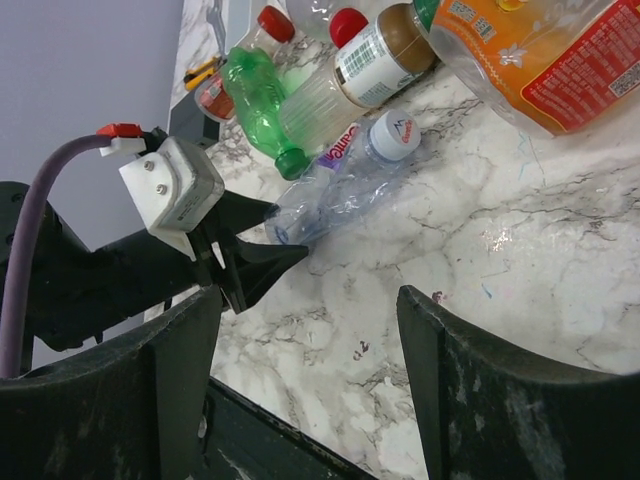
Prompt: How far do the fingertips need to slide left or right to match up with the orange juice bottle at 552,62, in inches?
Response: 4.0 in to the right

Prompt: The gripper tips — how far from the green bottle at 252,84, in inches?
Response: 12.5 in

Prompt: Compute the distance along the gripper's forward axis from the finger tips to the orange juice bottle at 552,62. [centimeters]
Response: 8.1 cm

